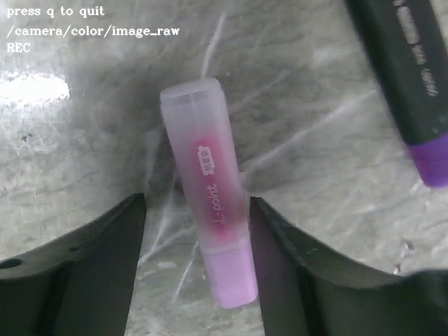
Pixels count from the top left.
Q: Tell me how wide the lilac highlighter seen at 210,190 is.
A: 2.4 centimetres
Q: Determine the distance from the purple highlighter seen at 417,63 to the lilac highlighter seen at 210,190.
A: 9.1 centimetres
